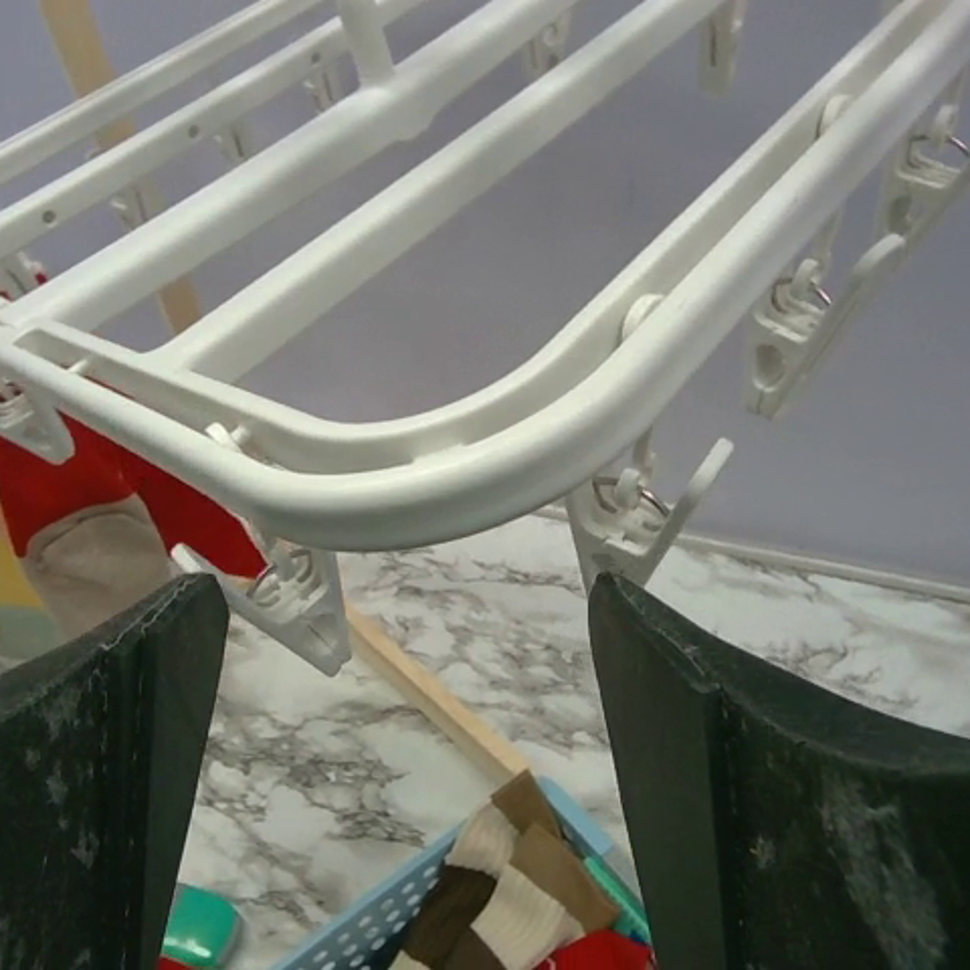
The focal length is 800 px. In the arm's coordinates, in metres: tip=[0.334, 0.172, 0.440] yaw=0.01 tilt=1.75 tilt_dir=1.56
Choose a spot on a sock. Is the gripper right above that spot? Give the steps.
Sock: at (544, 904)
Going straight down, the gripper lands at: (401, 594)
Gap right in the picture ~ 0.016 m
Gap up in the picture ~ 0.089 m (measured parallel to the ground, though from here the point appears below the landing spot)
Picture right, in the arm's axes = (cos(yaw), sin(yaw)) = (cos(0.01), sin(0.01)) = (1.000, 0.010)
Picture up, in the arm's axes = (-sin(yaw), cos(yaw)) = (-0.010, 1.000)
Move = gap right * picture right + gap up * picture up = 0.016 * (1.000, 0.010) + 0.089 * (-0.010, 1.000) = (0.015, 0.089) m
Target = tip + move = (0.334, 0.172) + (0.015, 0.089) = (0.349, 0.261) m
Length of the move = sqrt(0.015**2 + 0.089**2) = 0.090 m
Lined up (within 0.02 m)? 0.090 >= 0.02, so no
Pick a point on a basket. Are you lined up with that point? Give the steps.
Basket: at (356, 938)
Going straight down, the gripper lands at: (401, 594)
Gap right in the picture ~ -0.091 m
Gap up in the picture ~ 0.082 m (measured parallel to the ground, though from here the point appears below the landing spot)
Picture right, in the arm's axes = (cos(yaw), sin(yaw)) = (cos(0.01), sin(0.01)) = (1.000, 0.010)
Picture up, in the arm's axes = (-sin(yaw), cos(yaw)) = (-0.010, 1.000)
Move = gap right * picture right + gap up * picture up = -0.091 * (1.000, 0.010) + 0.082 * (-0.010, 1.000) = (-0.092, 0.081) m
Target = tip + move = (0.334, 0.172) + (-0.092, 0.081) = (0.242, 0.253) m
Length of the move = sqrt((-0.092)**2 + 0.081**2) = 0.123 m
Lined up (within 0.02 m)? 0.123 >= 0.02, so no
